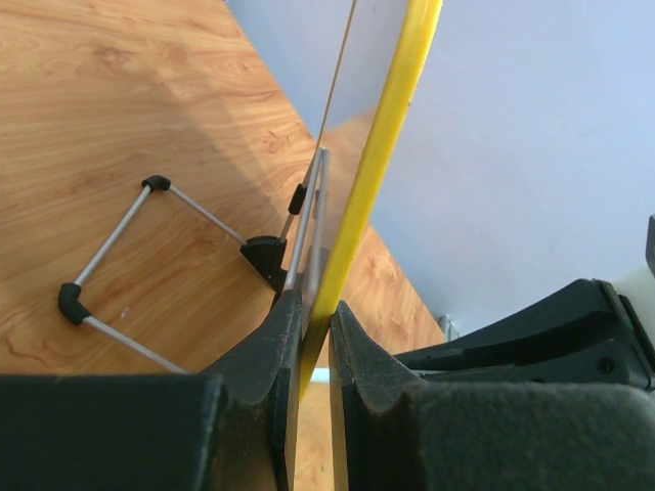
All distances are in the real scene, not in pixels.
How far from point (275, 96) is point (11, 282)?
532 millimetres

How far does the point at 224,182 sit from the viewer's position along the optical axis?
1.465 ft

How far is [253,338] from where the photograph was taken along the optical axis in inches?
3.97

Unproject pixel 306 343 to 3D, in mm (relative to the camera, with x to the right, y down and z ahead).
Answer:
(-6, 28, 127)

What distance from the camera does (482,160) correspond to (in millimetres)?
740

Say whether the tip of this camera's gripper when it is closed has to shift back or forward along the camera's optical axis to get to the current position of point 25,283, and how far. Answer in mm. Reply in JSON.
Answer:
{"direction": "forward", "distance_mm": 84}

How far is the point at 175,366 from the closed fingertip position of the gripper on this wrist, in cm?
17.4

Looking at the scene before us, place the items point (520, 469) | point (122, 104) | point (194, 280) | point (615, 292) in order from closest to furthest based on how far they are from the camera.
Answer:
point (520, 469)
point (615, 292)
point (194, 280)
point (122, 104)

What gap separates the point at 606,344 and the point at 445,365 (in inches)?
3.09

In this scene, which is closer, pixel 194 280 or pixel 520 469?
pixel 520 469

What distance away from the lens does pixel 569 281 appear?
30.08 inches

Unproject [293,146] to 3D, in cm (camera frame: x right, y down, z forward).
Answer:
(-5.0, -14.4, 64.5)

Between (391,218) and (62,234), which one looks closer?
(62,234)

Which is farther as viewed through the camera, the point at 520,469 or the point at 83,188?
the point at 83,188

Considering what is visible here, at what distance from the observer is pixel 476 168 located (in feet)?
2.451

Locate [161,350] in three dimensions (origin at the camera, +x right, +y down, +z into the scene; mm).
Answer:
(-109, 68, 284)

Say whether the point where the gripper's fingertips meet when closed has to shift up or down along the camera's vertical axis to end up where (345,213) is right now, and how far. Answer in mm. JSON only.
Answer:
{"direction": "up", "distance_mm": 28}

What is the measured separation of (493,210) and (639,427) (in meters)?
0.778

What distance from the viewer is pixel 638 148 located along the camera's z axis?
2.210 feet

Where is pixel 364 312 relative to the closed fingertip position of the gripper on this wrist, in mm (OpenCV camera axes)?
(51, 66, 419)

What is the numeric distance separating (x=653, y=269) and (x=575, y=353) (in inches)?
2.20

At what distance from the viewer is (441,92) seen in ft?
2.375

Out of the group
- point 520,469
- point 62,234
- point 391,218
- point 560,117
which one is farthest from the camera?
point 391,218

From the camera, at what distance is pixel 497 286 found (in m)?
0.804

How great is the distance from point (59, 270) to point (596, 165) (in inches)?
29.20

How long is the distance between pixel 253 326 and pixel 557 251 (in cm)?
59.6

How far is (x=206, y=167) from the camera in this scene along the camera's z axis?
1.418 feet
